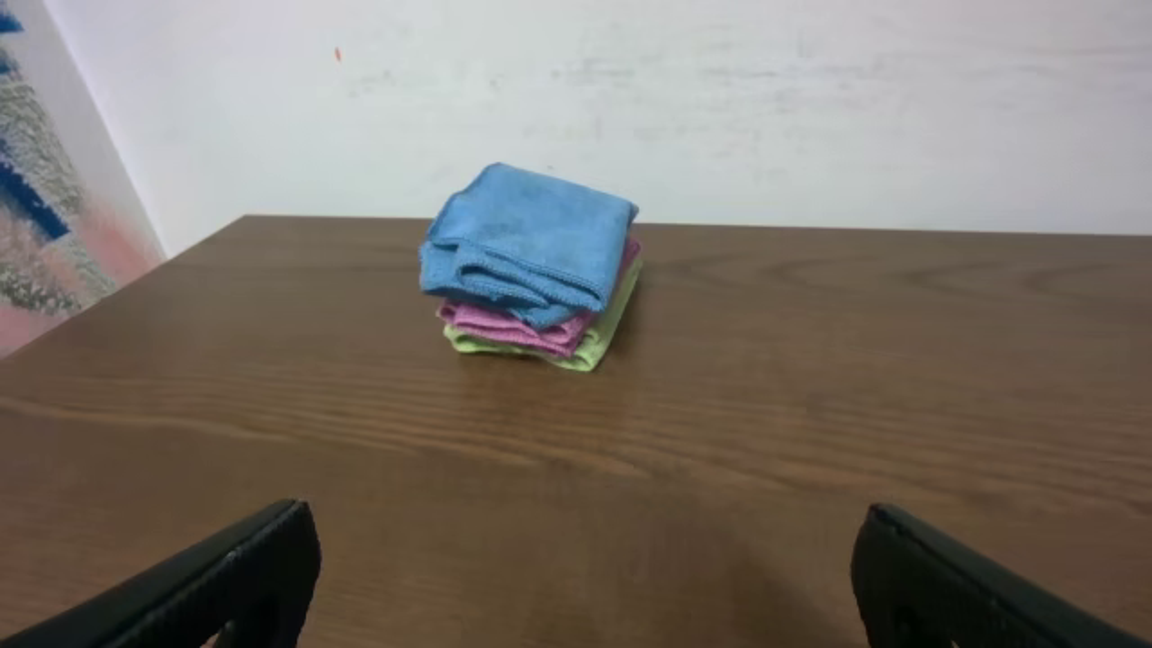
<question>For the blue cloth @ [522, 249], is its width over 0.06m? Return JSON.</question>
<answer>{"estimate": true}</answer>
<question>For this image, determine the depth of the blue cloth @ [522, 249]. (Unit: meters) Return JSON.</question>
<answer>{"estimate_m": 0.378}</answer>
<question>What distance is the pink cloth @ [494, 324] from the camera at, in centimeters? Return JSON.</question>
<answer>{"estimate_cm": 39.6}</answer>
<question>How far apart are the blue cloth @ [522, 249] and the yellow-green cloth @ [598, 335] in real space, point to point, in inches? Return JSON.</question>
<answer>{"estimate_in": 3.2}</answer>
